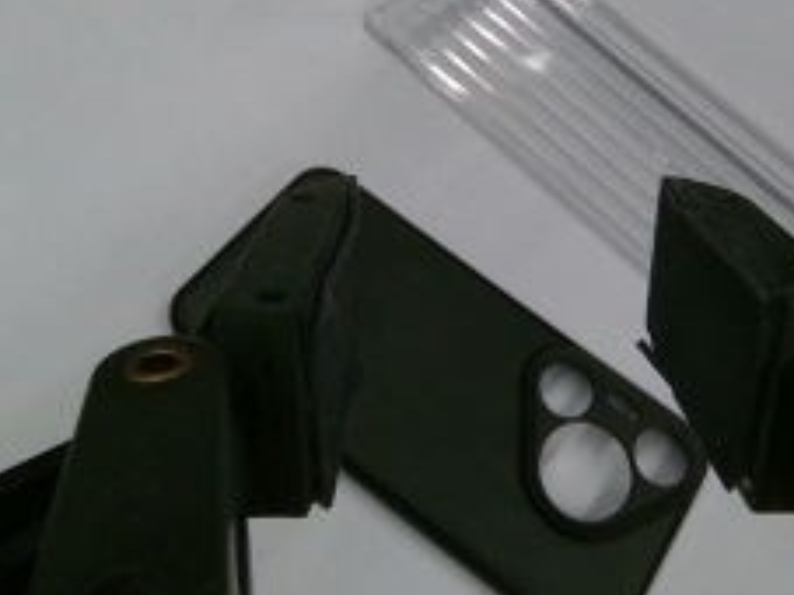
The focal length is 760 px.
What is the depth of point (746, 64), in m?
0.338
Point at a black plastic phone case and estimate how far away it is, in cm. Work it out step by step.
Pixel: (452, 425)
Opposite edges: (414, 524), (554, 331)
Apparent span = √((554 − 414)² + (524 − 331)²) = 238 px
True span ≈ 7.4 cm
Depth = focal length × true span ÷ apparent span = 760 × 7.4 ÷ 238 = 23.6 cm
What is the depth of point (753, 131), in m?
0.320
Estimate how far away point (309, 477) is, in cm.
8.1
